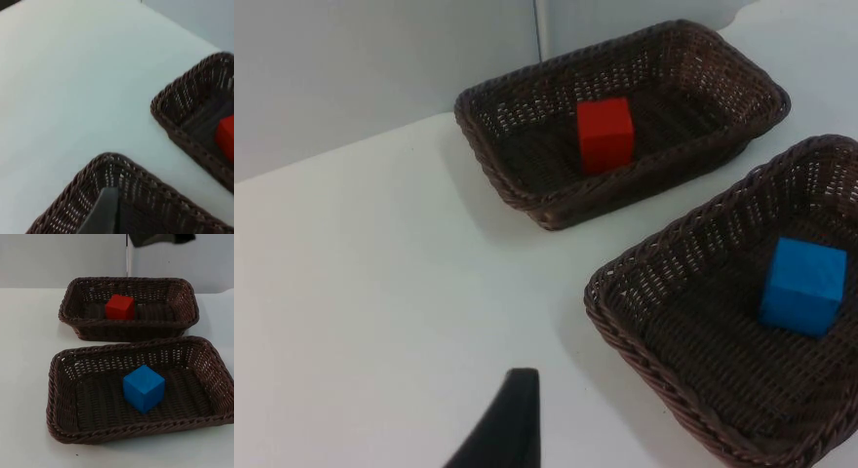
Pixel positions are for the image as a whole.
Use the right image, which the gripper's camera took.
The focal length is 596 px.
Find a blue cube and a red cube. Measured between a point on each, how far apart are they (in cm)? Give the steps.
Blue cube: pixel (805, 285), depth ≈ 44.0 cm
Red cube: pixel (604, 133), depth ≈ 55.8 cm
Offset across the image ≈ 19.0 cm
Depth offset = 55.8 - 44.0 = 11.8 cm
Total distance = √(offset across the image² + depth offset²) = √(19.0² + 11.8²) = 22.4 cm
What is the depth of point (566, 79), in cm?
63.9
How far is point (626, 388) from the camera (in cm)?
46.8
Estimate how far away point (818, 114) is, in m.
0.65
